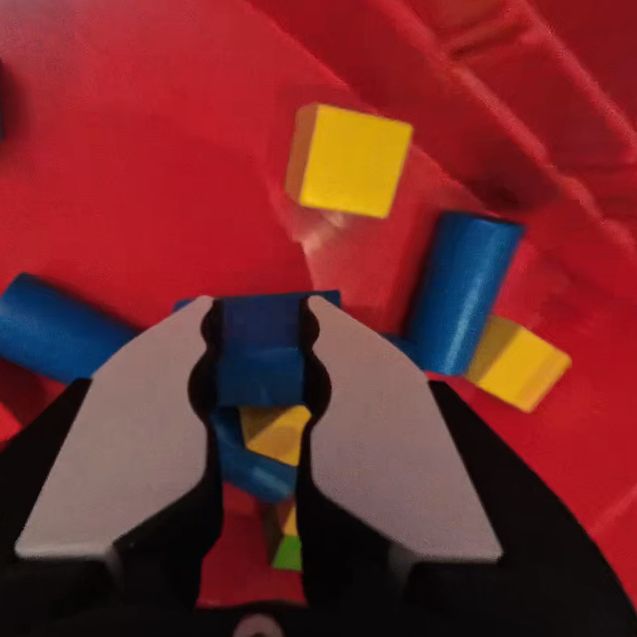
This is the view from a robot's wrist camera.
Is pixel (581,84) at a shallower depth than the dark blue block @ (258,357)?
Yes.
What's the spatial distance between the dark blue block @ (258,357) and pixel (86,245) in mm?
They're about 79 millimetres apart.
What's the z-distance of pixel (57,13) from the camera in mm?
About 129 millimetres from the camera.
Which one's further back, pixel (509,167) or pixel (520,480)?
Pixel (509,167) is the more distant one.
